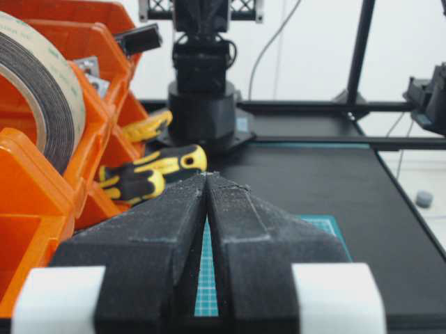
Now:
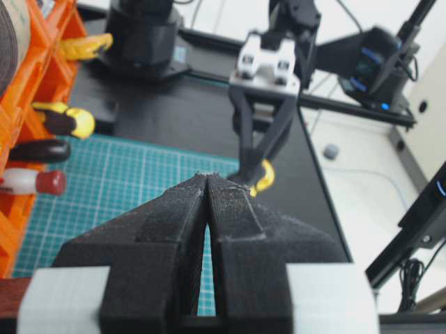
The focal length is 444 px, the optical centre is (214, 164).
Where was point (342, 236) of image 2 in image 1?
out of view
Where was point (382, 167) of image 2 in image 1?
out of view
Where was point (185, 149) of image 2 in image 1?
hidden
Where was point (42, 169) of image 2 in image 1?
hidden
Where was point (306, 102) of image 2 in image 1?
[383, 145]
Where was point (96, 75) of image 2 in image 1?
hidden
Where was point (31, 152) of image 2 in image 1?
hidden
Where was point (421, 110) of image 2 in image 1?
out of view
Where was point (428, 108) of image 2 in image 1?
out of view
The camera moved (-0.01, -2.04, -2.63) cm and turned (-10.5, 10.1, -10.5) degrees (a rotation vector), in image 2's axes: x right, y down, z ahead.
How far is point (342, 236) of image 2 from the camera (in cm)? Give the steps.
In image 1: out of view, so can't triangulate
Depth: about 60.7 cm
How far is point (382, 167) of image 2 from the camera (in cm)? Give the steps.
In image 1: out of view, so can't triangulate
Depth: about 203.1 cm
